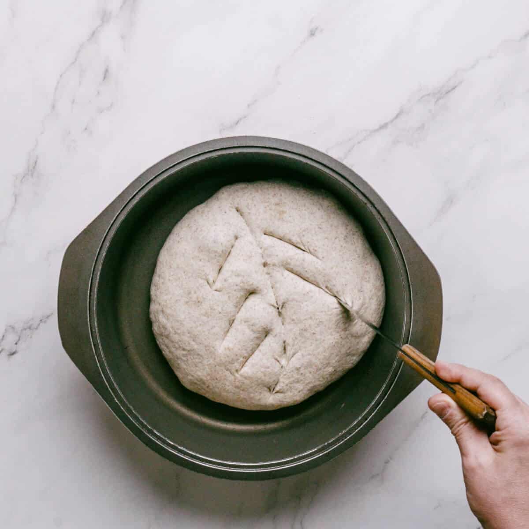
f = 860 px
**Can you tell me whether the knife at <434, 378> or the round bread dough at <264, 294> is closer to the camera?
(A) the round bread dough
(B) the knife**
B

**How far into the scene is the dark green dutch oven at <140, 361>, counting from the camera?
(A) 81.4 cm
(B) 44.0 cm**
A

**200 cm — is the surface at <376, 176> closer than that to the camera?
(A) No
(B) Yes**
B

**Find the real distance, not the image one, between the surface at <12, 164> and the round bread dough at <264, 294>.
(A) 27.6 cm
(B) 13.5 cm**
A

